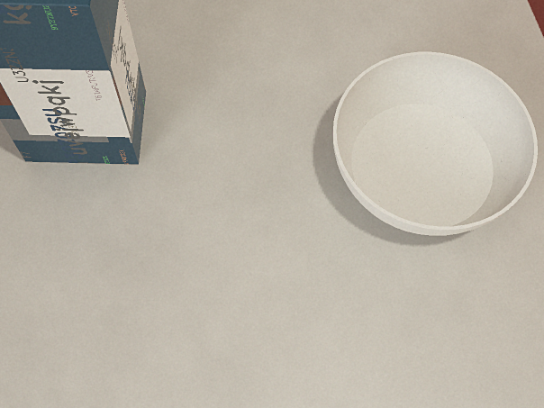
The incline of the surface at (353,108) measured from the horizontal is 69°.
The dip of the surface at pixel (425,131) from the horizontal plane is 0°.
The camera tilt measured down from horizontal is 66°.
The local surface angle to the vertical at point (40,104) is 0°.
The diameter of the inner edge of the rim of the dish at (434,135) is 6 inches.
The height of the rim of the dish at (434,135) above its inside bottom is 2 inches.
